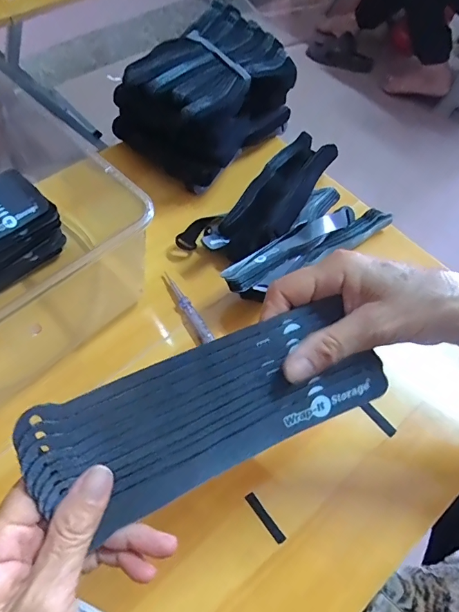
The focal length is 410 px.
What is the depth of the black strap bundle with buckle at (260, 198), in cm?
50.9
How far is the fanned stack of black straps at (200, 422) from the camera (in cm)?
23.8
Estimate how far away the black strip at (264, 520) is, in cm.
36.6
